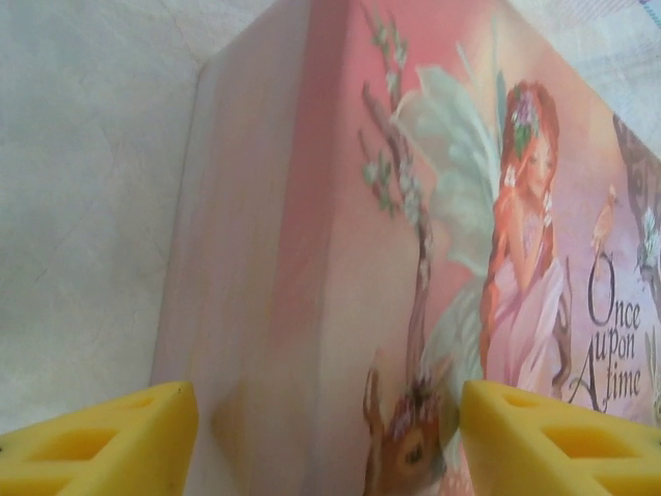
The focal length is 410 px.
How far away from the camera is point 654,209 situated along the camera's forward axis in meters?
0.193

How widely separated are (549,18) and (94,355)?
1.227 feet

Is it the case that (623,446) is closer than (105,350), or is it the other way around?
(623,446)

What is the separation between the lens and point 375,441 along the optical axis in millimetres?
76

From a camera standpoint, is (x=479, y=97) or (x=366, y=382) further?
(x=479, y=97)

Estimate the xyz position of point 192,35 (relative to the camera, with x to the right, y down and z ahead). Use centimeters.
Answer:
(-4.8, -7.4, 14.0)

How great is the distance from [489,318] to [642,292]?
5.14 inches

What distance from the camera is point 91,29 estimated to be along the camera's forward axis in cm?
12.1

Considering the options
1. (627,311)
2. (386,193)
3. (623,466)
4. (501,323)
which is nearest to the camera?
(623,466)

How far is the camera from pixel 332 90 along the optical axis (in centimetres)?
7.5

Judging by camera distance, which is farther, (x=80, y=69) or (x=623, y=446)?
(x=80, y=69)

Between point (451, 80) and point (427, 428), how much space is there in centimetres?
7.6

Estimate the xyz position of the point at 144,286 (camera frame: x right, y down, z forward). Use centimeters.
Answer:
(-6.0, 1.3, 13.1)

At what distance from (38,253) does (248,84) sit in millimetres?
76

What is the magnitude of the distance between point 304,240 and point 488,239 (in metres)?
0.051

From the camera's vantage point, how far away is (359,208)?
75mm

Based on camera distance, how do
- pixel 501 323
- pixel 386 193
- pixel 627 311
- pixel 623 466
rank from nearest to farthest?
pixel 623 466 → pixel 386 193 → pixel 501 323 → pixel 627 311

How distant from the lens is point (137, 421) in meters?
0.070

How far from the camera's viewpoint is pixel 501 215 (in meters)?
0.105

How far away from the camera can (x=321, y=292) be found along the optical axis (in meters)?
0.070

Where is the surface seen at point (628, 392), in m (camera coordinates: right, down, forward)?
(0.126, 0.061, 0.172)

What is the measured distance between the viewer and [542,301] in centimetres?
11.9

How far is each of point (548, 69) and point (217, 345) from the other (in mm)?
122
